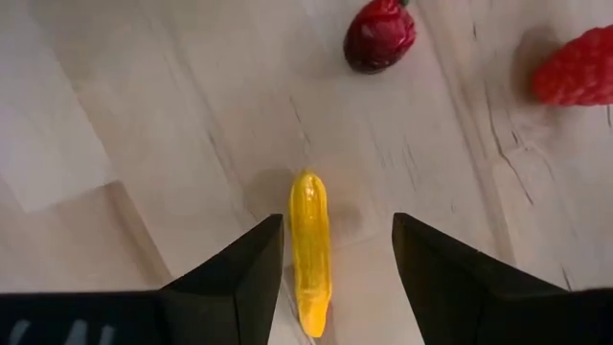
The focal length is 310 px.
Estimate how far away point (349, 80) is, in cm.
10.8
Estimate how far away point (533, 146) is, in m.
0.111
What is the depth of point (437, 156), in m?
0.113
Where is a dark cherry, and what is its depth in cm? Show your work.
Position in the image: (379, 35)
Endpoints: (345, 54), (410, 16)
Apparent size = sqrt((410 - 345)**2 + (54 - 16)**2) = 75 px
True size ~ 2.2 cm
Depth = focal length * true size / apparent size = 310 * 2.2 / 75 = 9.1 cm
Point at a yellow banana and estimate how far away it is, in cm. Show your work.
Position in the image: (310, 251)
Endpoints: (292, 255), (330, 252)
Apparent size = sqrt((330 - 292)**2 + (255 - 252)**2) = 38 px
True size ~ 1.4 cm
Depth = focal length * true size / apparent size = 310 * 1.4 / 38 = 11.4 cm
